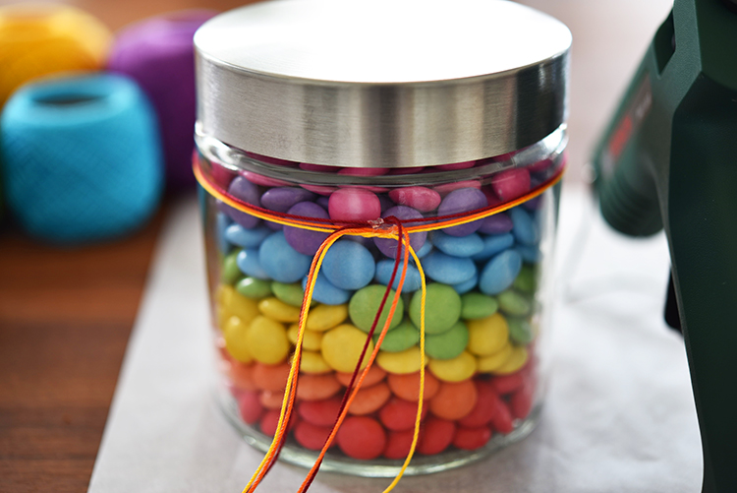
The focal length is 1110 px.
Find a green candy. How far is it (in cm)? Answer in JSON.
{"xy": [370, 308], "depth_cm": 30.1}
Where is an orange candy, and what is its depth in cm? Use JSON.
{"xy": [413, 386], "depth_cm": 31.0}
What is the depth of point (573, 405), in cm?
35.7
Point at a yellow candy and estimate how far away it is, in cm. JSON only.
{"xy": [345, 347], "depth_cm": 30.5}
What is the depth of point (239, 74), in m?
0.289
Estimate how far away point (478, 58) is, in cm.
29.0
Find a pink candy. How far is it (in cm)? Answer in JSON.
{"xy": [417, 198], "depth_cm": 29.2}
